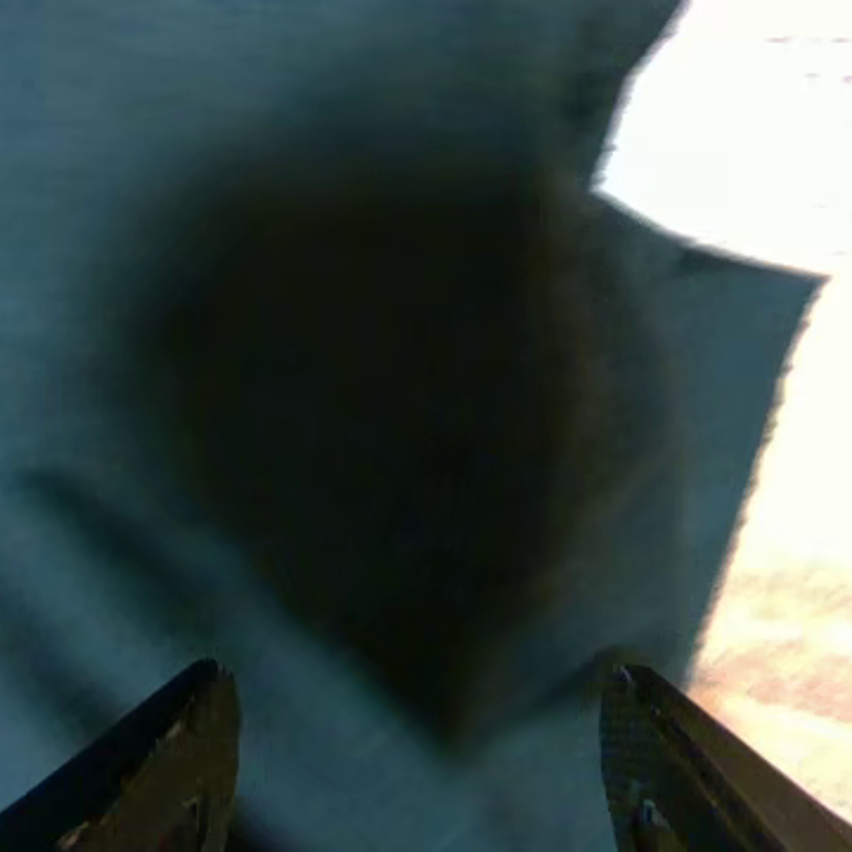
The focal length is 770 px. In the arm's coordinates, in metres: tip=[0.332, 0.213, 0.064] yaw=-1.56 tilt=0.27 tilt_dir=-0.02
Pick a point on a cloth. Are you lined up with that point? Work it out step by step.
Cloth: at (126, 415)
Spot straight below the gripper: (415, 532)
Error right in the image ≈ -0.062 m
Error up in the image ≈ 0.026 m
Image right, in the arm's axes = (cos(yaw), sin(yaw)) = (cos(-1.56), sin(-1.56)) = (0.011, -1.000)
Image up, in the arm's axes = (-sin(yaw), cos(yaw)) = (1.000, 0.011)
Move = error right * image right + error up * image up = -0.062 * (0.011, -1.000) + 0.026 * (1.000, 0.011) = (0.025, 0.062) m
New position = tip + move = (0.332, 0.213) + (0.025, 0.062) = (0.357, 0.275) m
Distance to move = sqrt(0.025^2 + 0.062^2) = 0.067 m
Lined up (within 0.02 m)? 0.067 >= 0.02, so no
